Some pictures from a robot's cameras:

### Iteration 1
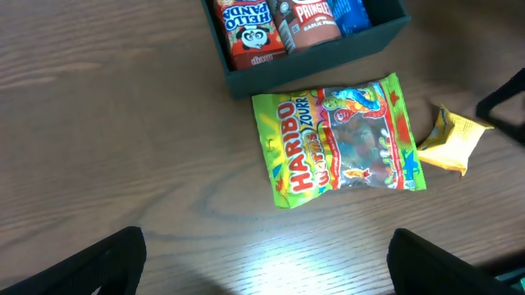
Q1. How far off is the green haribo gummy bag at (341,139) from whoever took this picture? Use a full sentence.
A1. The green haribo gummy bag at (341,139) appears at a camera distance of 30.0 cm.


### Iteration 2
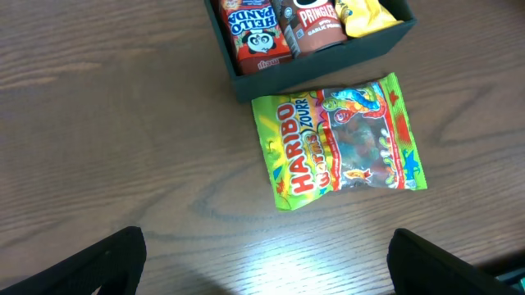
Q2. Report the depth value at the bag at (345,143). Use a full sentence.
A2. The photo places the bag at (345,143) at a depth of 29.9 cm.

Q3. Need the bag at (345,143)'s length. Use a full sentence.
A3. The maximum extent of the bag at (345,143) is roughly 17.6 cm.

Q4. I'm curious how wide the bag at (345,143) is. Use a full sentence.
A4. The real width of the bag at (345,143) is roughly 11.7 cm.

